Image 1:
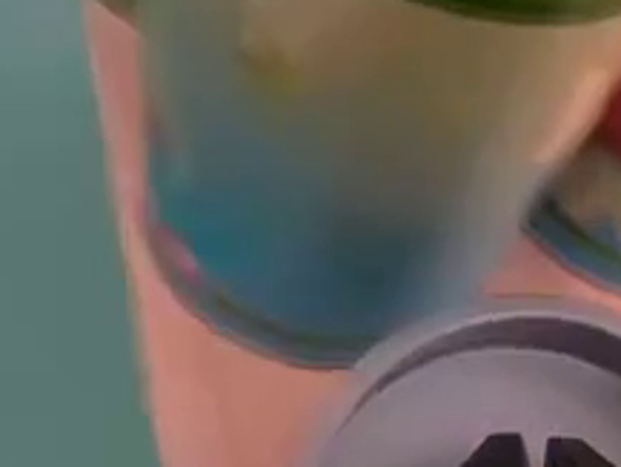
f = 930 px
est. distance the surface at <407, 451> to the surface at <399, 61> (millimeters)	57
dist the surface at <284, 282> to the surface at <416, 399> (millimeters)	26
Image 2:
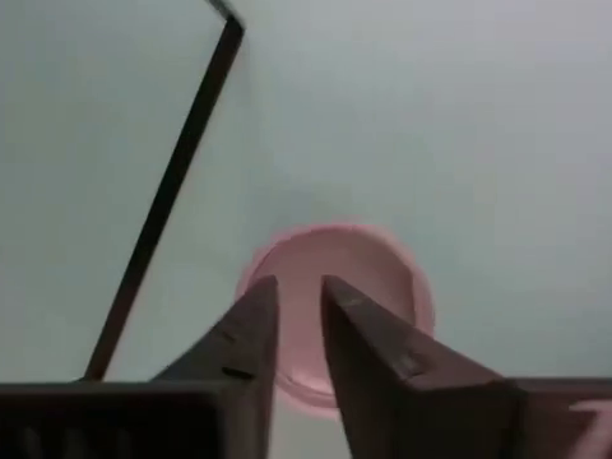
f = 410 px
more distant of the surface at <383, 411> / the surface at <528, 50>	surface at <528, 50>
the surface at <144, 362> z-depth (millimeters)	206
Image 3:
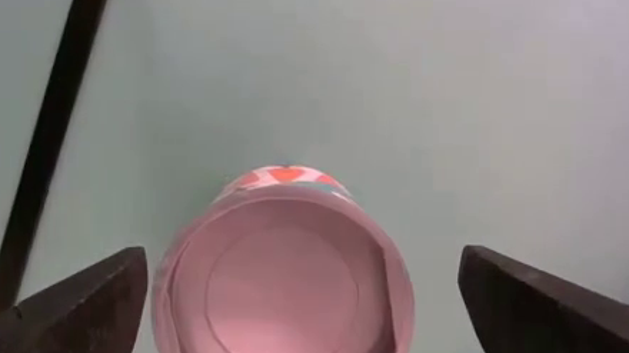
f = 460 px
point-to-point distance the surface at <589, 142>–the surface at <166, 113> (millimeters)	143
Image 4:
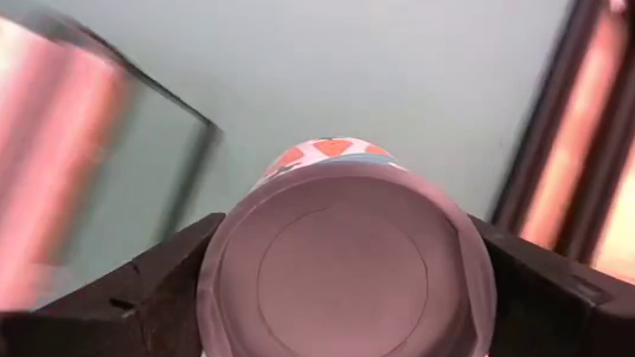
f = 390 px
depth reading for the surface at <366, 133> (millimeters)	283
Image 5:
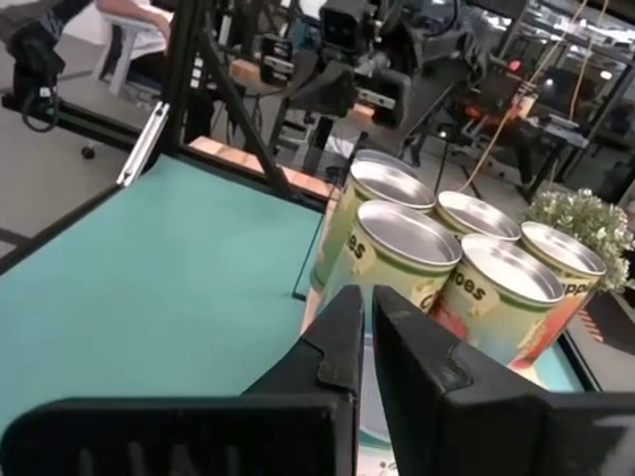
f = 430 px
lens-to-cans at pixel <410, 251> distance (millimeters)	234
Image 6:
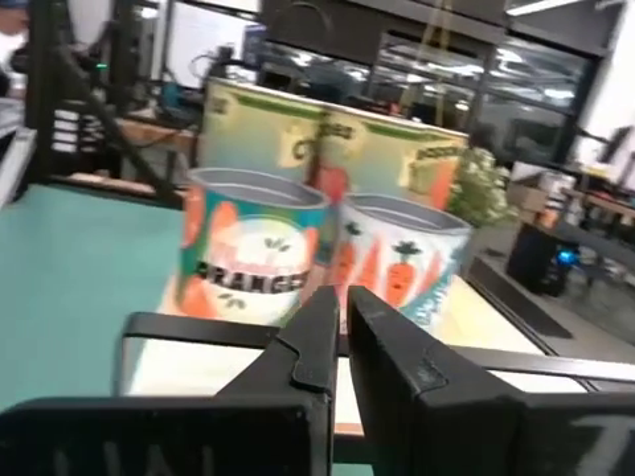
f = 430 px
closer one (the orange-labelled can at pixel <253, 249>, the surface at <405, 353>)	surface at <405, 353>
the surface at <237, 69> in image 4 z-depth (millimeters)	282
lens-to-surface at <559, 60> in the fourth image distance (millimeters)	284
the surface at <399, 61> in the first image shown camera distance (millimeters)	94
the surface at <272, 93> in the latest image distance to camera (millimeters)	231
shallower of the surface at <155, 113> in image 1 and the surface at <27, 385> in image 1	surface at <155, 113> in image 1
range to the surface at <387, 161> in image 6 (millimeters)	254
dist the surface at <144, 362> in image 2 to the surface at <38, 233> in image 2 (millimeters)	95
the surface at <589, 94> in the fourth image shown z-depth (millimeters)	288
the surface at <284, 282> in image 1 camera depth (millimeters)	140
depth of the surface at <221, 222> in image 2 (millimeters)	197
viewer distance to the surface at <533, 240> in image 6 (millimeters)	3653
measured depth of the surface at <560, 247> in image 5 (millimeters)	320
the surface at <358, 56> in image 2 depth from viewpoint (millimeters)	182
